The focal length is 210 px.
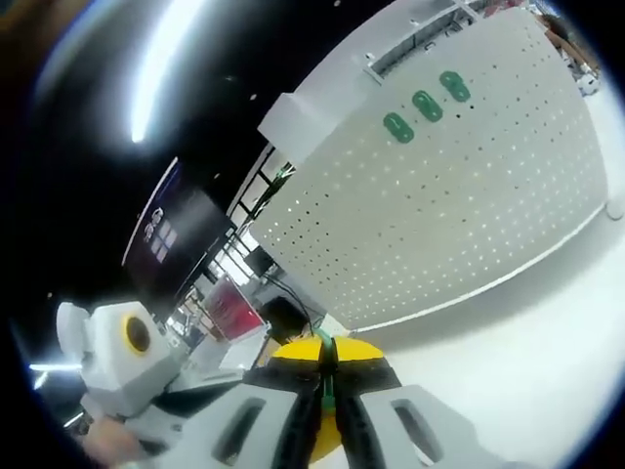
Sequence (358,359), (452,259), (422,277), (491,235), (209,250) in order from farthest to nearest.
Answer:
1. (209,250)
2. (422,277)
3. (452,259)
4. (491,235)
5. (358,359)

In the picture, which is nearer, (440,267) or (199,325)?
(440,267)

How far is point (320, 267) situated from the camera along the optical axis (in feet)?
1.364

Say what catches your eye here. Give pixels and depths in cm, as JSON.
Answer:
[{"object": "pegboard", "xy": [459, 215], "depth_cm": 25.4}, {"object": "dark screen", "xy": [166, 244], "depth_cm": 57.8}]

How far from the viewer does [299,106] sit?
2418mm

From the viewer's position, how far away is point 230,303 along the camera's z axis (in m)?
0.696

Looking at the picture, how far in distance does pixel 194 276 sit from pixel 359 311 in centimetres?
56.1

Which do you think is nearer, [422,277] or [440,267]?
[440,267]

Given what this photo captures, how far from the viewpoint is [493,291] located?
268mm

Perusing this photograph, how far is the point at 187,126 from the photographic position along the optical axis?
170.3cm

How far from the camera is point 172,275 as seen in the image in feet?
1.970

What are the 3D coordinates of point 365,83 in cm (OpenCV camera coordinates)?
(51.4, -197.8, 203.0)

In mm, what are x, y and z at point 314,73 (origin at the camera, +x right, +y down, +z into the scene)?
(-138, -2256, 2137)

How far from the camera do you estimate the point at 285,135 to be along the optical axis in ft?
8.667

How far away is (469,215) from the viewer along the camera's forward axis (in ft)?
0.809

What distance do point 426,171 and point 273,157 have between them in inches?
154.80

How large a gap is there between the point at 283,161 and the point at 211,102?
207.2cm

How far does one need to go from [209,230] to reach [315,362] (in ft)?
2.023
